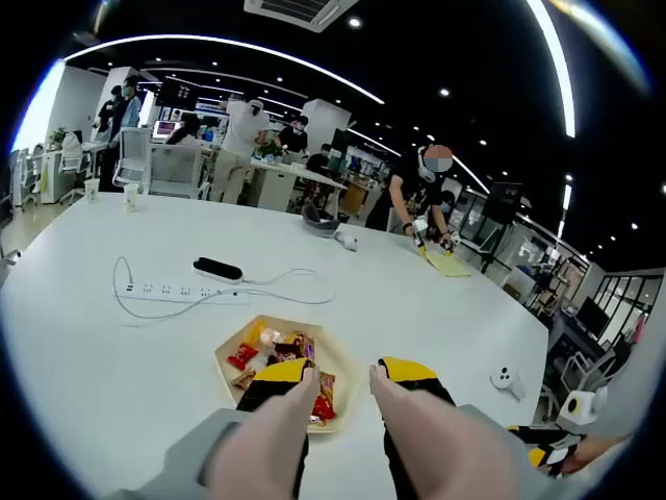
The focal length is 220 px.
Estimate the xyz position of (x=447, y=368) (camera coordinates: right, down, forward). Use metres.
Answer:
(0.245, 0.255, 0.414)

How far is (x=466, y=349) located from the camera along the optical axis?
49.9 centimetres

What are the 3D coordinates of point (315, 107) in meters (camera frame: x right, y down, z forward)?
(-0.612, -3.673, 4.554)

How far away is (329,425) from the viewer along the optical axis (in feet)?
0.726

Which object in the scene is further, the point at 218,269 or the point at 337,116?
the point at 337,116

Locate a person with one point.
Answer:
(412,193)

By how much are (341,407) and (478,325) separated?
0.628 m

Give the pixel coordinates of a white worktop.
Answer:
(125,354)

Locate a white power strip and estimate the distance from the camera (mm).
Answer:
(177, 293), 330 mm

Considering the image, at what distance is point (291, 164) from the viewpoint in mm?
3397

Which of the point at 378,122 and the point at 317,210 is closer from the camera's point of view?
the point at 317,210

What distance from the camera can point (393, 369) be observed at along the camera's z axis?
8.8 cm

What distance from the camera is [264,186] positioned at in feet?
8.189

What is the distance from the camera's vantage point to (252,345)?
0.303 metres

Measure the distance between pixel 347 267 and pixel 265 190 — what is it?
2212 millimetres

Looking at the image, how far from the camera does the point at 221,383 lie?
230mm

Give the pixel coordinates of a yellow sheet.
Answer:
(450, 265)

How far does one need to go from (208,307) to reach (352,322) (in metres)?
0.296

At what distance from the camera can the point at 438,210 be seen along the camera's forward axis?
57.32 inches

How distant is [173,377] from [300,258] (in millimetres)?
483

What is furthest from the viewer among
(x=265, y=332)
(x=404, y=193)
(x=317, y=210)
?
(x=404, y=193)
